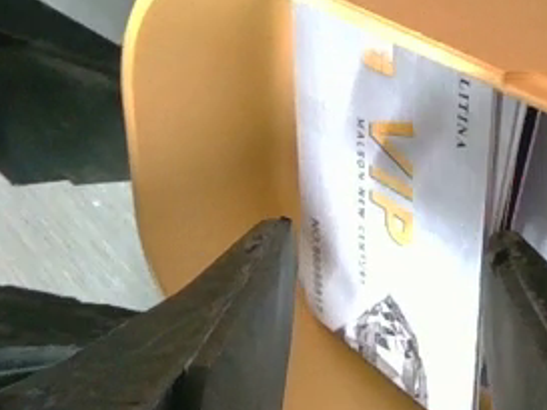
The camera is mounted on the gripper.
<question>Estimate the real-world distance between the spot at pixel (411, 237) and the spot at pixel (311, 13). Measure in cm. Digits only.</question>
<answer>4.3</answer>
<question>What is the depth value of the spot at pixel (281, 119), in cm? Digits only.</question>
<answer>17.5</answer>
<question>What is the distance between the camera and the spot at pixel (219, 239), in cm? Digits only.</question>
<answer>18.1</answer>
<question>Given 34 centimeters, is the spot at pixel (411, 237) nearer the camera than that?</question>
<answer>Yes.</answer>
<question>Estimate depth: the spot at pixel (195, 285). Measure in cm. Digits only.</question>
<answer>11.6</answer>
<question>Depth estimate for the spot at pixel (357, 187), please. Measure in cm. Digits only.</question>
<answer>15.9</answer>
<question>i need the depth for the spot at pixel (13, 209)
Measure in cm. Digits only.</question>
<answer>36.8</answer>
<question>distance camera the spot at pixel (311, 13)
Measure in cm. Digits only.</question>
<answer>14.8</answer>
